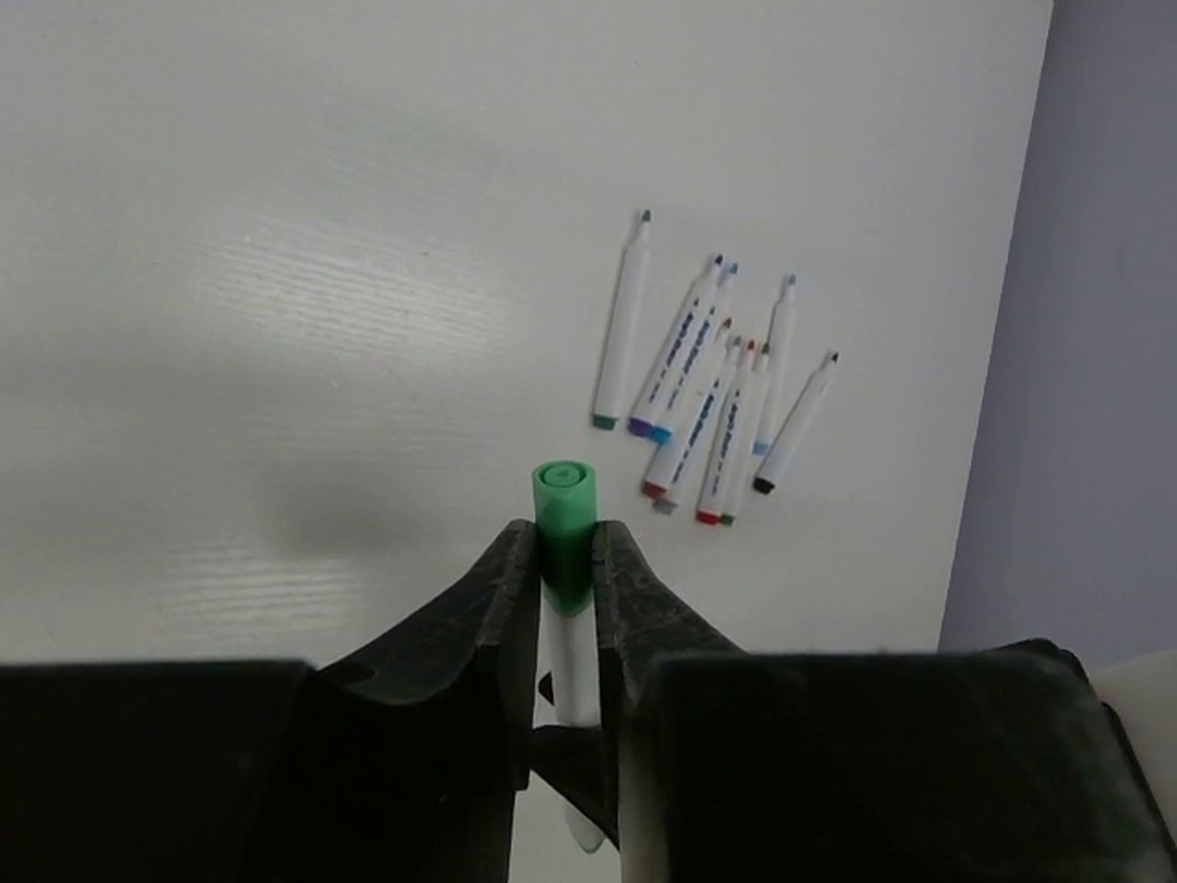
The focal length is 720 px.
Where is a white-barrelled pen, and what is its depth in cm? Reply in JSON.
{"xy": [611, 403], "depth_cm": 36.2}
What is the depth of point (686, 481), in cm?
40.9
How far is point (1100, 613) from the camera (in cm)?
60.8
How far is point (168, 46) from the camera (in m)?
0.230
